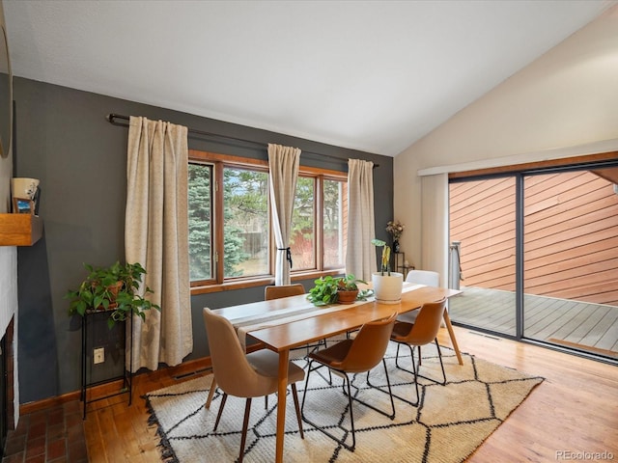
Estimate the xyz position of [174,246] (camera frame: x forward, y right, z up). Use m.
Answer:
(2.79, -1.12, -0.12)

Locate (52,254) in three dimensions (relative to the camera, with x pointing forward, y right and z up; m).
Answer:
(2.41, -1.85, -0.16)

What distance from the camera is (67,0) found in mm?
1933

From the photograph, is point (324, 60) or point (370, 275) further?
point (370, 275)

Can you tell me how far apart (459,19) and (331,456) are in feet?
11.1

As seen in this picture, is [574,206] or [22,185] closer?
[22,185]

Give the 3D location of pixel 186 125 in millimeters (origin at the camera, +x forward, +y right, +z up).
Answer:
(3025, -1105, 957)

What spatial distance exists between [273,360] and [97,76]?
7.88 feet

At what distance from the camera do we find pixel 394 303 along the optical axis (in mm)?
2613

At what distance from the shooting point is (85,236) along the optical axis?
254 cm

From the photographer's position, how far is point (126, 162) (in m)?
2.70

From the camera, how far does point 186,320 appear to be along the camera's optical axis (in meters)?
2.95

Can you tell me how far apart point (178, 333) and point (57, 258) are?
1.05 metres

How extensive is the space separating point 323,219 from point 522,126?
2.49 meters

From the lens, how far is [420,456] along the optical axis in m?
1.92

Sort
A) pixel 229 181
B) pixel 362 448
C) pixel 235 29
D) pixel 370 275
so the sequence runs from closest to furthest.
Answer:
pixel 362 448 < pixel 235 29 < pixel 229 181 < pixel 370 275

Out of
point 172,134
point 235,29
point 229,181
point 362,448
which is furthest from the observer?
point 229,181

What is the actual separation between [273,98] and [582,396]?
141 inches

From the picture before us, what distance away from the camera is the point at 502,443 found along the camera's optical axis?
206cm

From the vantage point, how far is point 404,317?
10.6 feet

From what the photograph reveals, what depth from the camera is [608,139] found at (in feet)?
10.3

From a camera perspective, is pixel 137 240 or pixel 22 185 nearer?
pixel 22 185

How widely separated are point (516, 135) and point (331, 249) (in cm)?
253
